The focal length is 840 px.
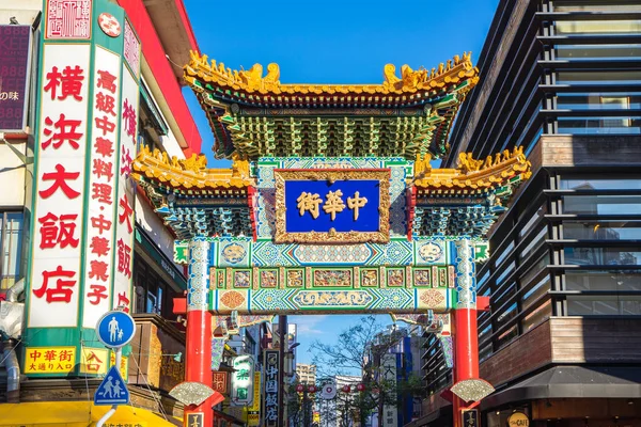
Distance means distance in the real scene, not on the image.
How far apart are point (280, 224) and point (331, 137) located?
7.57ft

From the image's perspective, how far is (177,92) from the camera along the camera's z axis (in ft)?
92.8

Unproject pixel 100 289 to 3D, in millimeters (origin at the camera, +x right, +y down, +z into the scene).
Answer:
(-4604, 1602, 17516)

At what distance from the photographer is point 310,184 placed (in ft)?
62.5

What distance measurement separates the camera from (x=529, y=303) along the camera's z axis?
78.7ft

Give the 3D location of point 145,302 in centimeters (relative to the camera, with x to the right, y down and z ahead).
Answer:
(-489, 250, 2341)

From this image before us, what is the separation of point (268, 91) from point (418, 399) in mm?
45178

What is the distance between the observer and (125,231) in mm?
19109

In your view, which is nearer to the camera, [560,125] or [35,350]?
[35,350]

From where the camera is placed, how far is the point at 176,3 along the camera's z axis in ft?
85.7

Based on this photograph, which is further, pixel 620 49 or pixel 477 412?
pixel 620 49

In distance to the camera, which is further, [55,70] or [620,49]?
[620,49]

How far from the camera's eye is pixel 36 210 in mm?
17766

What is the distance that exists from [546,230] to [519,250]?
3.18 m

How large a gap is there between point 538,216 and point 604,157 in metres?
2.49

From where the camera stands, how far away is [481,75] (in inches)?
1281

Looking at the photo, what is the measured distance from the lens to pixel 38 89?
60.7ft

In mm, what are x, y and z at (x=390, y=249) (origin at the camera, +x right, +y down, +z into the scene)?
(1572, 804, 18766)

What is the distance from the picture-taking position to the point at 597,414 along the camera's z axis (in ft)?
74.8

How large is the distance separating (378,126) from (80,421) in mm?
8776

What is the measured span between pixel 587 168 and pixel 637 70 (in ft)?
10.9
